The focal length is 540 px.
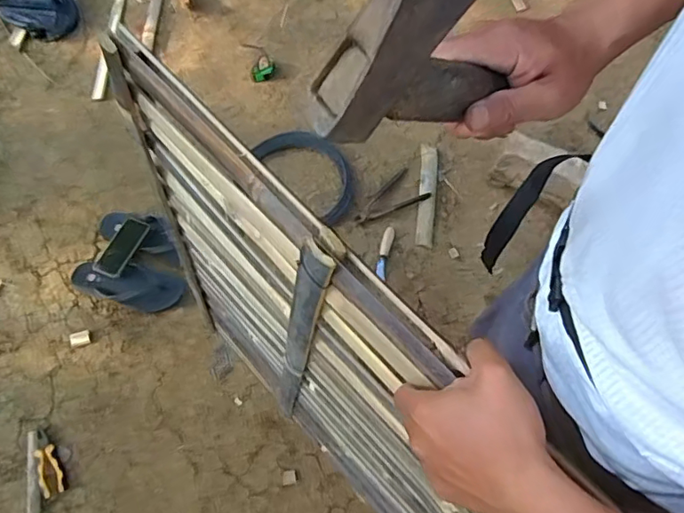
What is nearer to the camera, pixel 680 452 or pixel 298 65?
pixel 680 452

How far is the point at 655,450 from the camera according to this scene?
328 mm

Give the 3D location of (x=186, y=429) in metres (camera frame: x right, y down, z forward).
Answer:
(-0.361, 0.402, 1.249)

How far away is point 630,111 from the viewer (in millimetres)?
312

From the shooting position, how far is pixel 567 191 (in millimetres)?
1382

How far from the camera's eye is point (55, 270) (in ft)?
4.476

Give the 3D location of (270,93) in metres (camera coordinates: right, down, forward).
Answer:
(-0.212, -0.484, 1.593)

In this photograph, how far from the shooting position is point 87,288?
4.360ft

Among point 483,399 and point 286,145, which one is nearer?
point 483,399

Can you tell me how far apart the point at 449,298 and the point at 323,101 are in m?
1.170

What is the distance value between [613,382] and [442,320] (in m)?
1.016

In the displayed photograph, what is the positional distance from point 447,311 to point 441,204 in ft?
0.992

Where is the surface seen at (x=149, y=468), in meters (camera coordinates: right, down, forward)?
(-0.437, 0.481, 1.219)

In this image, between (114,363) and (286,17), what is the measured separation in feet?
3.883

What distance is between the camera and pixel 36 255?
1377 mm

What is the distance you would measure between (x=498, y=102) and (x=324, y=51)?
53.57 inches

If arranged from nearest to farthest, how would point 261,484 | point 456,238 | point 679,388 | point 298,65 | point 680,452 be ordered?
1. point 679,388
2. point 680,452
3. point 261,484
4. point 456,238
5. point 298,65

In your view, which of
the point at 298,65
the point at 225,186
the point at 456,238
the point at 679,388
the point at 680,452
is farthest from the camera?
the point at 298,65

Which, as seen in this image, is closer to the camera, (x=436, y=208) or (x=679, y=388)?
(x=679, y=388)

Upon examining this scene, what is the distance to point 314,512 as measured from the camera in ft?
3.900

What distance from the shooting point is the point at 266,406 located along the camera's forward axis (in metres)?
1.275

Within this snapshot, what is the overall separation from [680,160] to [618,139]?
81 mm

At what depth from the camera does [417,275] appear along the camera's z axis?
4.589 feet
